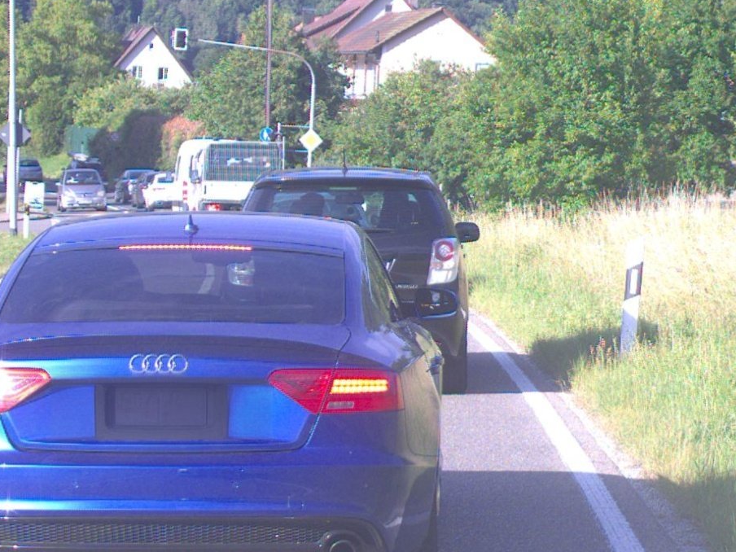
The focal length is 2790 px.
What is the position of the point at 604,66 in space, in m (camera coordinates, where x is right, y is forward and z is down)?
(5.22, 61.46, -4.61)

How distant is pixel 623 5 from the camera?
203ft

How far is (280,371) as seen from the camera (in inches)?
354

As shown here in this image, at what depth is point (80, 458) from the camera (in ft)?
29.5

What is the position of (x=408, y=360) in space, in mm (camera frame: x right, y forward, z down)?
(133, 9301, 278)

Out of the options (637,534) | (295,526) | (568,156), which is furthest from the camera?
(568,156)

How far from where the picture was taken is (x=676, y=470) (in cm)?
1440

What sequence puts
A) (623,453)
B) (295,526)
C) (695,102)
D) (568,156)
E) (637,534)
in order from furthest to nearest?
(695,102) > (568,156) > (623,453) > (637,534) > (295,526)

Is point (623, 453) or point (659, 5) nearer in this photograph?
point (623, 453)

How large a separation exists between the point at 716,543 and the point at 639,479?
2.48 m

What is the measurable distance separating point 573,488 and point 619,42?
49.3m

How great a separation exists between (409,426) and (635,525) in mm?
3554

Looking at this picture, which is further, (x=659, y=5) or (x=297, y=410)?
(x=659, y=5)

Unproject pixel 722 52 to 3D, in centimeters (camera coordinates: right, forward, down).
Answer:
(949, 7438, -594)

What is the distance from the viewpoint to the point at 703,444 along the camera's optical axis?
1429cm

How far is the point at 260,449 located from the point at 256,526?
0.85ft

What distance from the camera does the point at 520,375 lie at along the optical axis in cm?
2174

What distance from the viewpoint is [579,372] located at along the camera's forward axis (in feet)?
71.2

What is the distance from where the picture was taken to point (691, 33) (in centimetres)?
6242

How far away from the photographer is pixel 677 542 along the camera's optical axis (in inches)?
469

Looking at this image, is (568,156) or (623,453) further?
(568,156)

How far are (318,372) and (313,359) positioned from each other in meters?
0.05

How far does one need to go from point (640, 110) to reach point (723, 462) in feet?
160
